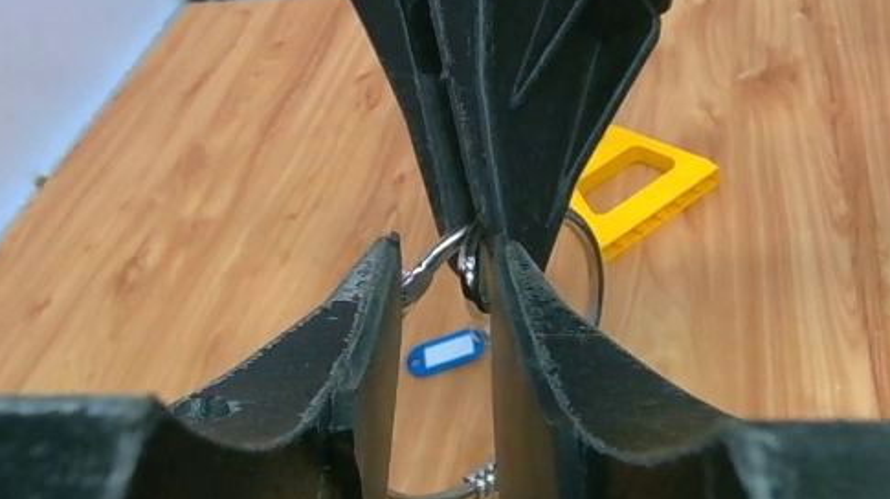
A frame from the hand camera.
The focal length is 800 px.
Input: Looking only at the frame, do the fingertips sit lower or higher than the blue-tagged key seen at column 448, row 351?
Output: In the frame, the fingertips appear higher than the blue-tagged key seen at column 448, row 351.
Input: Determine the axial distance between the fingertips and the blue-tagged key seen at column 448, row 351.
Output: 12.2 cm from the fingertips.
